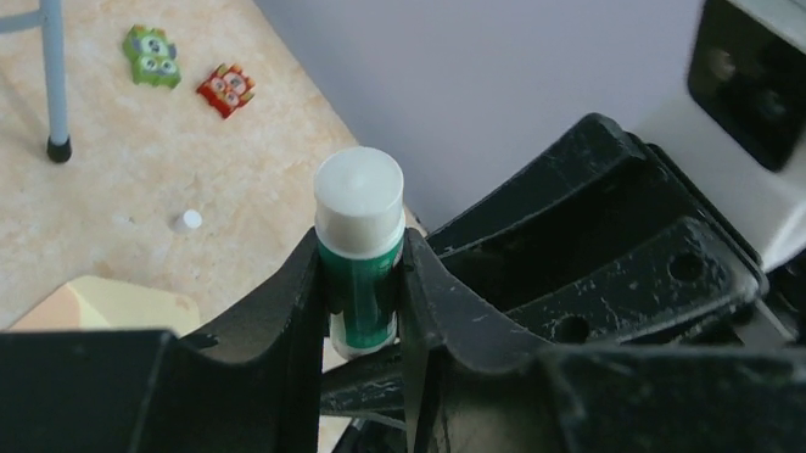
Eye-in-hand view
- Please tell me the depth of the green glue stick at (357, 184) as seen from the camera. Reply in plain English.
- It's roughly 105mm from the lens.
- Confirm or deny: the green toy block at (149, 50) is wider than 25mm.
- yes
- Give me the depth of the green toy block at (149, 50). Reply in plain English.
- Depth: 583mm.
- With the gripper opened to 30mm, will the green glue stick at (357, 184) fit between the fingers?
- yes
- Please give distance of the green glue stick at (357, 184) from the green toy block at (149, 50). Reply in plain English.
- Close to 552mm.
